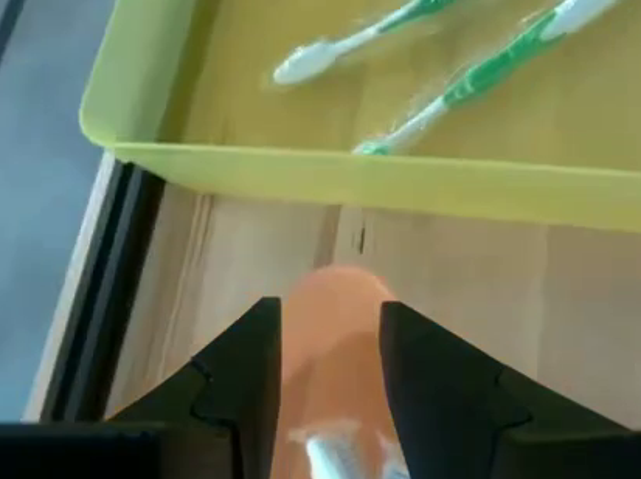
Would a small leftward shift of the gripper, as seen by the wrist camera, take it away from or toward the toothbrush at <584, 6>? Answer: Away from.
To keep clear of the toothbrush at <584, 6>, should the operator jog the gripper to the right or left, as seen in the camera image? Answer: Left.
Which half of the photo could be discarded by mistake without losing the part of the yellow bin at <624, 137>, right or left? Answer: Left.
